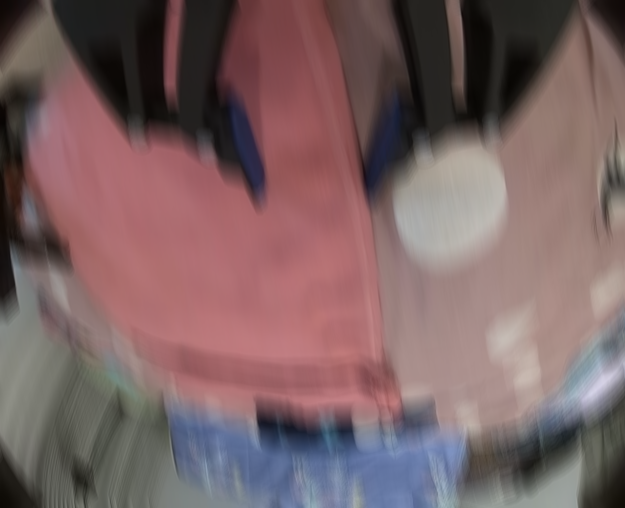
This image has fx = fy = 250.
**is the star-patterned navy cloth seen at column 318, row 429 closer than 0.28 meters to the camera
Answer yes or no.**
no

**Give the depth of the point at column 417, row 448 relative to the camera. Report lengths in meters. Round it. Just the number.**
0.70

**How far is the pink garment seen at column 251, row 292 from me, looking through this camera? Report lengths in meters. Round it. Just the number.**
0.17

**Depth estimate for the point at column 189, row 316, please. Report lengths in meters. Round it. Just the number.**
0.21

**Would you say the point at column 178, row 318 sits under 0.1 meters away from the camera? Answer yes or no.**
no

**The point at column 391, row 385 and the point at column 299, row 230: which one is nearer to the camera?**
point at column 299, row 230

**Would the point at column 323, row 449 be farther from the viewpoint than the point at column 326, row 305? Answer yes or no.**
yes

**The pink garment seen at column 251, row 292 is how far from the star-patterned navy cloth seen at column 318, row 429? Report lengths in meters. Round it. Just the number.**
0.41

